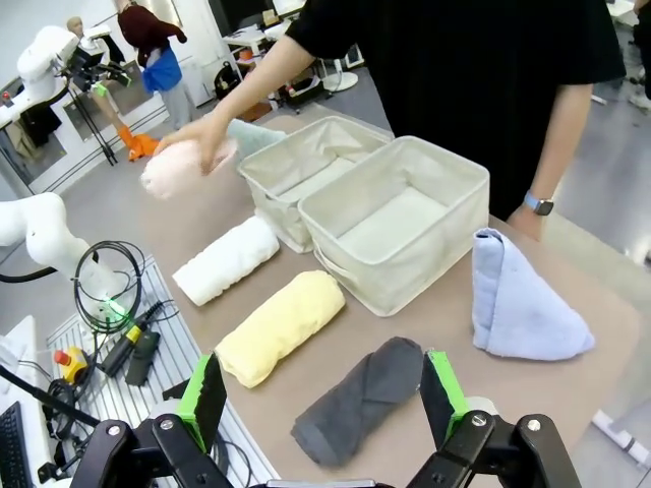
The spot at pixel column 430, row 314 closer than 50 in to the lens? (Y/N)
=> Y
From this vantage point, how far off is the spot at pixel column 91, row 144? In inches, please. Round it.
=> About 144 in
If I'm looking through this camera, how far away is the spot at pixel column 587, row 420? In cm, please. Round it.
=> About 40 cm
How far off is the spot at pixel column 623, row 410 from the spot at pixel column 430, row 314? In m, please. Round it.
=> About 1.10 m
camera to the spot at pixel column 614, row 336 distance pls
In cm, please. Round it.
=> About 46 cm
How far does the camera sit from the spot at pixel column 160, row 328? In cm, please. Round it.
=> About 89 cm
